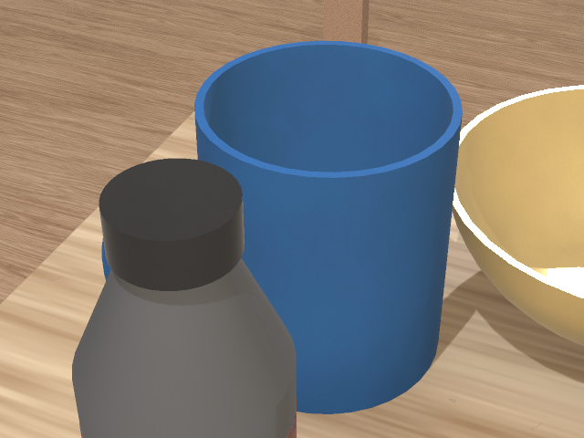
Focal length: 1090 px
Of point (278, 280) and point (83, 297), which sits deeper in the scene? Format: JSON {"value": "point (83, 297)"}
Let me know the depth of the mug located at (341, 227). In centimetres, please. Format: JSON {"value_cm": 33.5}
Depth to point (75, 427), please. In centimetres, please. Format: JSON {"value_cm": 38.0}
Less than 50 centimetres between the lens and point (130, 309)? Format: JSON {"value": true}
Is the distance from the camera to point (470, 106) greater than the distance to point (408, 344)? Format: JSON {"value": true}
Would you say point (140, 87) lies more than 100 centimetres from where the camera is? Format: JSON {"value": true}
